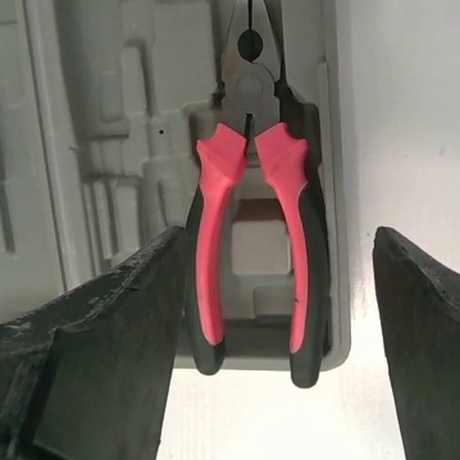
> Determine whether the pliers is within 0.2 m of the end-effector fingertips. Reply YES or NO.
YES
